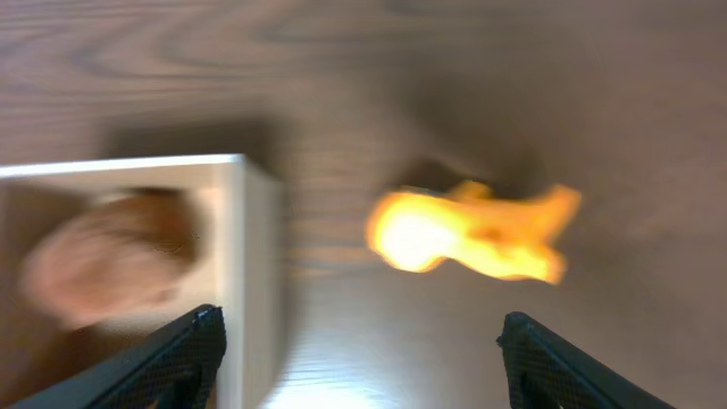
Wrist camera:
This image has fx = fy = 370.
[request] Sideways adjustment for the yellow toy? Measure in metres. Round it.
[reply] right by 0.09 m
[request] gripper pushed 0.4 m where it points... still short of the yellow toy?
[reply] no
